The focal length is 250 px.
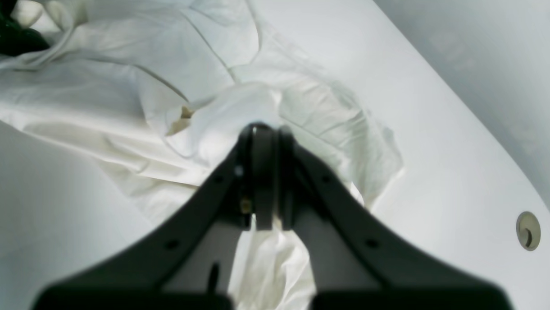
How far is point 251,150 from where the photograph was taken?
0.321 feet

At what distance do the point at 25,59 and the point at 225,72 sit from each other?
0.22 meters

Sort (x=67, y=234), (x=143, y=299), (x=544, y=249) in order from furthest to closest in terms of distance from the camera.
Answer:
(x=544, y=249) > (x=67, y=234) > (x=143, y=299)

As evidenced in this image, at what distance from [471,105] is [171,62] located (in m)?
0.56

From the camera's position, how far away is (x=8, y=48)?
0.26 meters

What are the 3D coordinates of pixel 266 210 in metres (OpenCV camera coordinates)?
(-0.003, 0.022, 0.097)

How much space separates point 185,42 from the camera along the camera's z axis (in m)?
0.35

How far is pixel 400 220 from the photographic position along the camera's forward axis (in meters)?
0.36

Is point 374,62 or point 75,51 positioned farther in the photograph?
point 374,62

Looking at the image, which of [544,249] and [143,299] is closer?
[143,299]

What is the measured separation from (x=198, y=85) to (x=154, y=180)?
0.14 meters

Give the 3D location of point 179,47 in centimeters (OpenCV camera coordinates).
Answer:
(-13.5, -15.1, 34.5)

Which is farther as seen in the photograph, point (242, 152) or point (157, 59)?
point (157, 59)

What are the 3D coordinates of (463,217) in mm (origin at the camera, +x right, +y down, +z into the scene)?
(297, 99, 389)

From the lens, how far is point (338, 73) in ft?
1.30

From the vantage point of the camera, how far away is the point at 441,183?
1.293ft

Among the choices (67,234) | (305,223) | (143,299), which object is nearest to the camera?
(143,299)

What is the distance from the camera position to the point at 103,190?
293mm

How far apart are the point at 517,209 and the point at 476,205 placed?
0.284 feet

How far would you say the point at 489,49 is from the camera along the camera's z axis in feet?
1.41

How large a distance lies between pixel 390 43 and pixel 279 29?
0.661 ft

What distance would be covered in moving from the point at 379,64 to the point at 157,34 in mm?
347

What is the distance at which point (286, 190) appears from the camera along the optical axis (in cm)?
9.7
